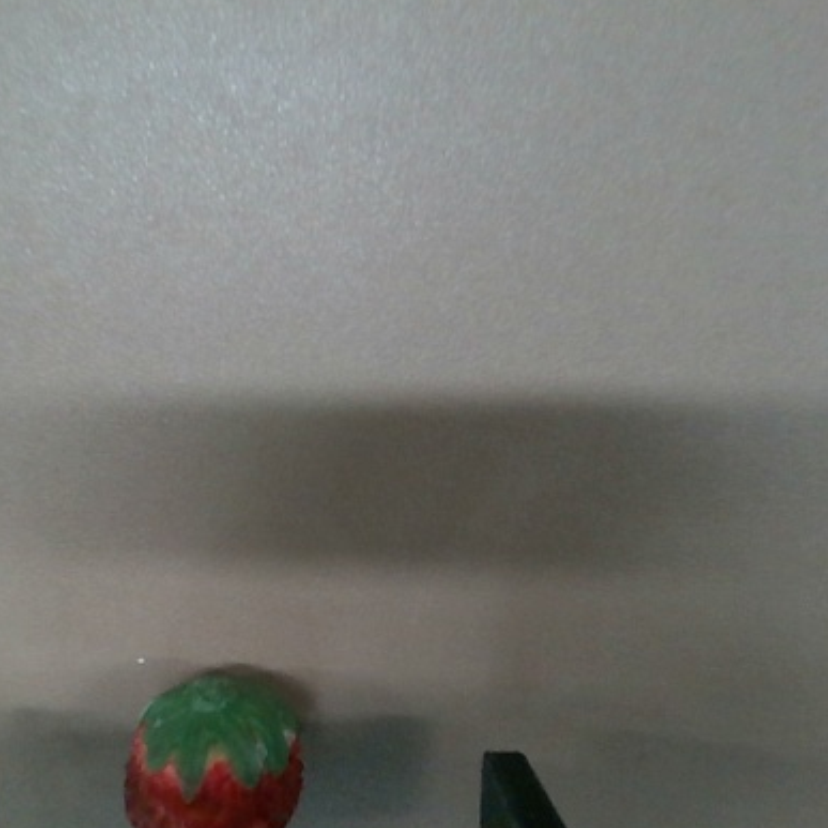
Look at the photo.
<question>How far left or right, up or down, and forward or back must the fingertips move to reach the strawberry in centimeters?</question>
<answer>0.3 centimetres left; 1.1 centimetres up; 2.2 centimetres back</answer>
